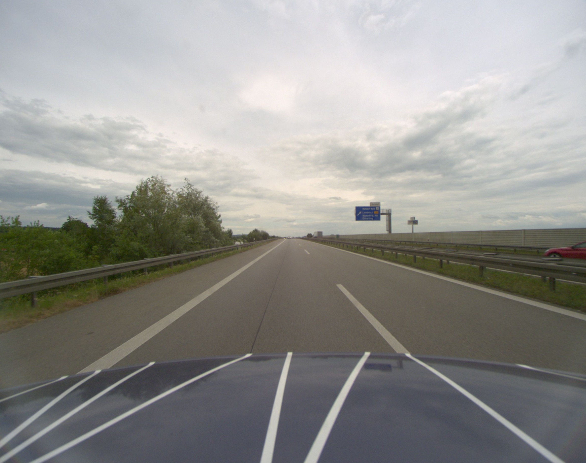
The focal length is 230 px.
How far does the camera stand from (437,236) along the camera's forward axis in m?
34.9

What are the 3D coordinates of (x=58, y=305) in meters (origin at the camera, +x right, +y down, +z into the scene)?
(-5.56, 1.77, 5.32)

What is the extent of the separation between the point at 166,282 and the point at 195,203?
13763 mm

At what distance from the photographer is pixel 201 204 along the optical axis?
21244 mm

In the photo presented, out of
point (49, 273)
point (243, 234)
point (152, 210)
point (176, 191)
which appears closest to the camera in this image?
point (49, 273)

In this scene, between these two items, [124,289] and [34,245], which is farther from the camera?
[34,245]

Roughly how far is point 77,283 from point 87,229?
14975 millimetres

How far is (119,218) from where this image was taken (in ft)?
57.0

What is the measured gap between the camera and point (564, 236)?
717 inches

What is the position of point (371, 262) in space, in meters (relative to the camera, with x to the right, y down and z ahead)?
(4.46, 1.76, 13.05)

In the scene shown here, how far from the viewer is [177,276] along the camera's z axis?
982 centimetres

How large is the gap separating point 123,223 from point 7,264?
28.0ft

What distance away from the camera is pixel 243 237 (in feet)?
215

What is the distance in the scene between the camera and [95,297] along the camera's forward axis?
596 centimetres

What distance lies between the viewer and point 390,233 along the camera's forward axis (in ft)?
171

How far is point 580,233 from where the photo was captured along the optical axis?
56.4 feet

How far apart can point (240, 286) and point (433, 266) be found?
8.74 metres

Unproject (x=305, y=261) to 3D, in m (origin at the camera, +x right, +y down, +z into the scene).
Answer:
(0.76, 1.89, 14.52)

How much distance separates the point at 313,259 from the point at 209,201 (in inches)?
496

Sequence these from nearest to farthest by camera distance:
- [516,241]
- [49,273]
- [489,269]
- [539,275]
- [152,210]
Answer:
1. [539,275]
2. [489,269]
3. [49,273]
4. [152,210]
5. [516,241]

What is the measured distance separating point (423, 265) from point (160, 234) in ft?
49.9

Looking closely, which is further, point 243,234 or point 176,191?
point 243,234
